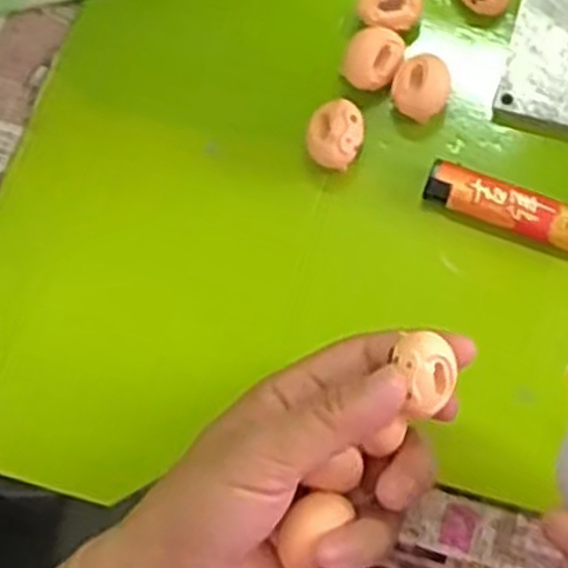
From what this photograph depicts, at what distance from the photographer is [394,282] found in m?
0.418

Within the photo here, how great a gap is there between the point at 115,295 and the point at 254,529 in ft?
0.450

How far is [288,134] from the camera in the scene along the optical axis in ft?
1.422

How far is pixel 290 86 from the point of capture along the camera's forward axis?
440mm

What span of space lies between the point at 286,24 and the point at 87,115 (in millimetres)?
102

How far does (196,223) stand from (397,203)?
91mm

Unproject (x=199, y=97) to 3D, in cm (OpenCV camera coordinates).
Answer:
(-3.9, -8.8, 44.1)

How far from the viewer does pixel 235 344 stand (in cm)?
42.3

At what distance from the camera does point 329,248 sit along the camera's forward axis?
0.423 m

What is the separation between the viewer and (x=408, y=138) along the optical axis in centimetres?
42.7

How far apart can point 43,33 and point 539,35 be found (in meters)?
0.238

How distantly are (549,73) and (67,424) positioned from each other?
26.3cm

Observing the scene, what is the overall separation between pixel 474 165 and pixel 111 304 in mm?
174

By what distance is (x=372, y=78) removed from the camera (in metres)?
0.412

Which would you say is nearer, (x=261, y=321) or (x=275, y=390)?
(x=275, y=390)

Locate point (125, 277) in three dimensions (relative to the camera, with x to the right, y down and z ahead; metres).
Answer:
(-0.069, -0.004, 0.429)

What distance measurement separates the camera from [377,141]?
1.403 ft

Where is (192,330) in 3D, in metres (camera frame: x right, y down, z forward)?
(-0.039, 0.019, 0.426)

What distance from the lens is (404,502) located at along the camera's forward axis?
0.342m
